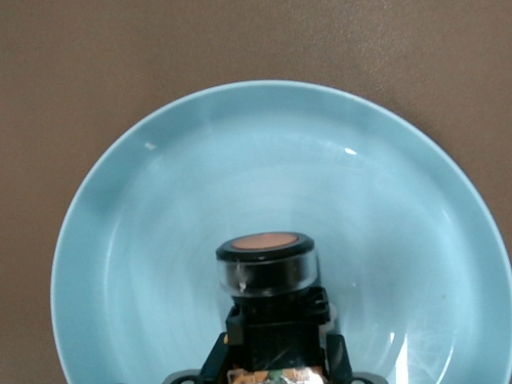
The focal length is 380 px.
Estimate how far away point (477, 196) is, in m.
0.134
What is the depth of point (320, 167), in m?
0.154
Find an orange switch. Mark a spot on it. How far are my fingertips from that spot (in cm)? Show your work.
Where the fingertips would meet: pixel (281, 368), depth ≈ 16.4 cm
Orange switch: pixel (270, 280), depth ≈ 12.6 cm
Forward = object depth - fingertip depth = 12.6 - 16.4 = -3.8 cm
Right of the fingertips ≈ -0.1 cm
Down from the fingertips ≈ -4.4 cm
Straight-line distance = sqrt(forward^2 + right^2 + down^2) = sqrt((-3.8)^2 + (-0.1)^2 + (-4.4)^2) = 5.8 cm
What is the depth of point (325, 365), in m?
0.136
